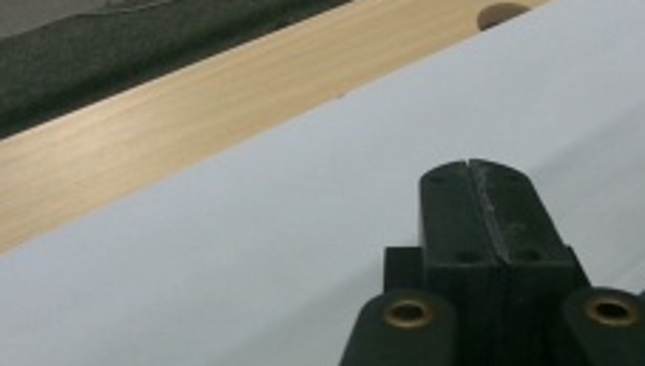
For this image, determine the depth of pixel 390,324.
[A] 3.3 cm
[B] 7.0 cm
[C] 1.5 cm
B
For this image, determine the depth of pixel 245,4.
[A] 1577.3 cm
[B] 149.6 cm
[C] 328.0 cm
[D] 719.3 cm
B
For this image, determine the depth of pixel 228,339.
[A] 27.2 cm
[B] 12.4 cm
A
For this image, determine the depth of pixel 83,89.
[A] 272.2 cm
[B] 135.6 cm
B
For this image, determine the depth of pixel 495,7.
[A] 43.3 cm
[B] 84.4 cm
A
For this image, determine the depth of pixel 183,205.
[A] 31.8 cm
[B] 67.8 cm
A
